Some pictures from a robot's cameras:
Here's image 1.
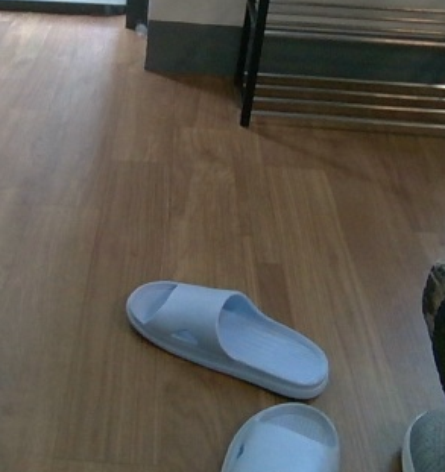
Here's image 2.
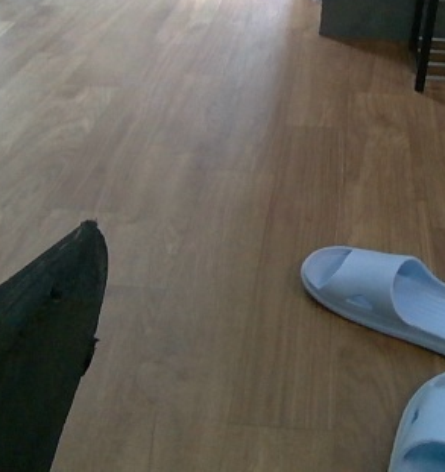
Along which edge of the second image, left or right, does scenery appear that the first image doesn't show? left
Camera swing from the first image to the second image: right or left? left
